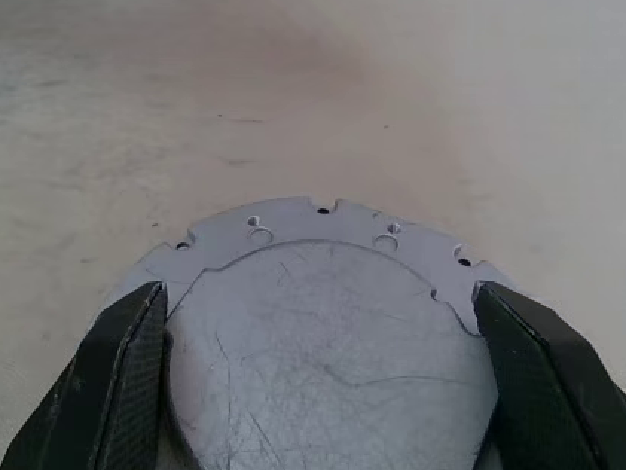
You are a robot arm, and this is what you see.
- So how far away from us is the motor housing @ (324, 374) in this picture?
- Roughly 9.7 cm
- Let me know the depth of the lid @ (310, 307).
- Roughly 10.6 cm
- Which of these two is further from the camera: the surface at (197, 427), the surface at (18, 292)?
- The surface at (18, 292)
- Is the surface at (0, 378) at less than 7 cm from the camera?
- No
- Estimate the distance between the camera and the surface at (31, 305).
- Roughly 13.6 cm
